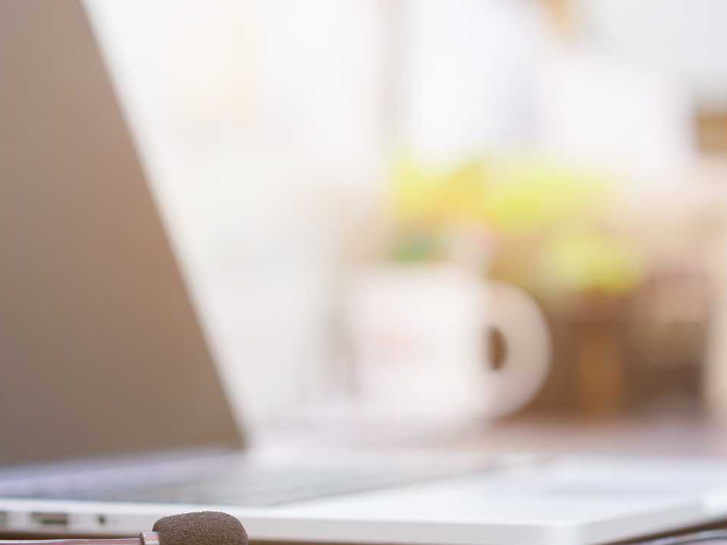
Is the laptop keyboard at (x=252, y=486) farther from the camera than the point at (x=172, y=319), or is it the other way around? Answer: I think the point at (x=172, y=319).
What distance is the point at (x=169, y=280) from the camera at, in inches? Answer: The point at (x=169, y=280) sits about 36 in away.
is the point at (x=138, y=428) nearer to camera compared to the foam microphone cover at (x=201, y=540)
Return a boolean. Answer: False
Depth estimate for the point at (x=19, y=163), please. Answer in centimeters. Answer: Looks like 81 cm.
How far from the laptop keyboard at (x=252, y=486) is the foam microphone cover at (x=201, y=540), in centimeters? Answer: Somewhere around 16 cm.
